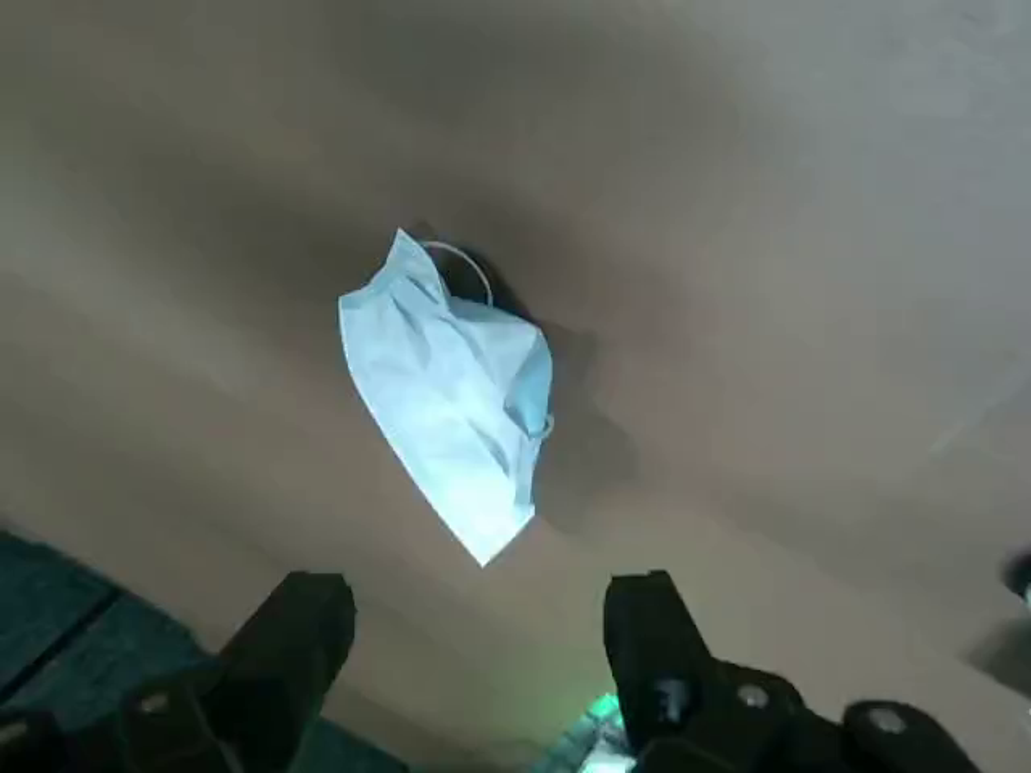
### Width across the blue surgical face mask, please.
approx. 130 mm

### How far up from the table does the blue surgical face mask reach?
approx. 56 mm

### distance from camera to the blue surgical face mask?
approx. 313 mm

